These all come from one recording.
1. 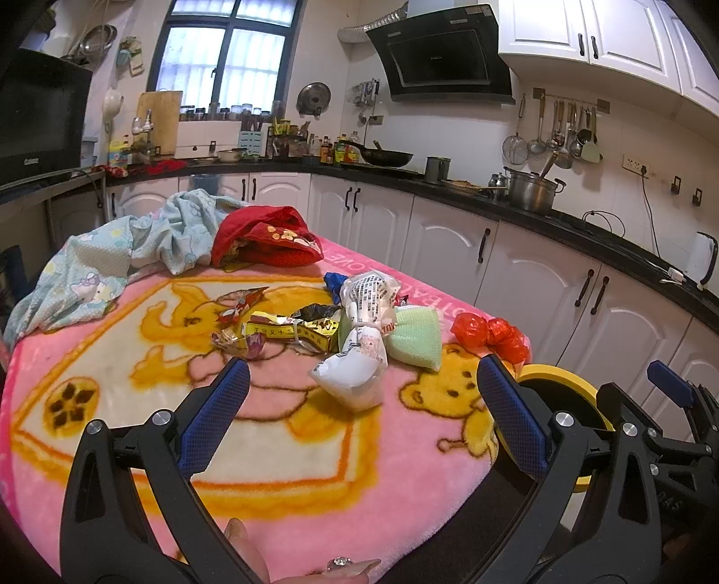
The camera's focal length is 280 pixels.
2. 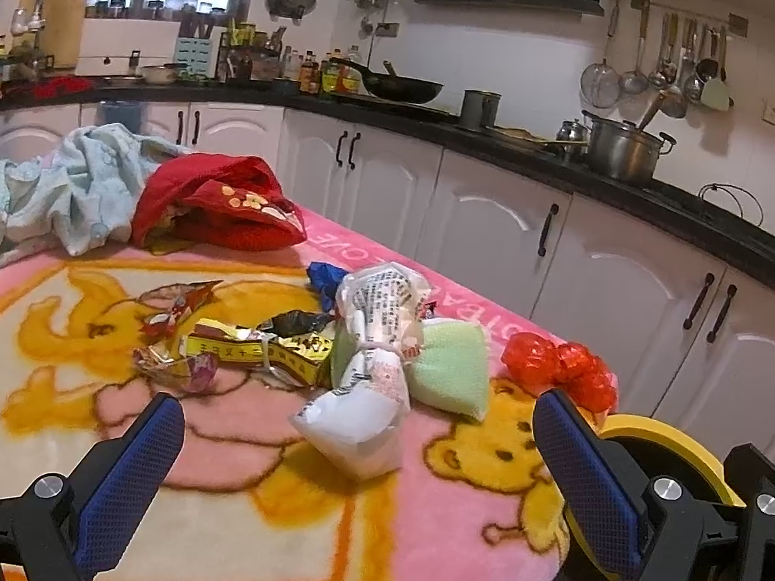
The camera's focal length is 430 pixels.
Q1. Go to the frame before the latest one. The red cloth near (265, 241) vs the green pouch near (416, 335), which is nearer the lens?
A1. The green pouch

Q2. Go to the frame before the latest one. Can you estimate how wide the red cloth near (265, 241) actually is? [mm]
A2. 124 millimeters

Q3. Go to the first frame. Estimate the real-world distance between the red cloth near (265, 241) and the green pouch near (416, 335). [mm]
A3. 331 millimeters

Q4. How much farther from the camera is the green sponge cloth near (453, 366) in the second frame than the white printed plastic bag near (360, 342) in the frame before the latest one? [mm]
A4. 71 millimeters

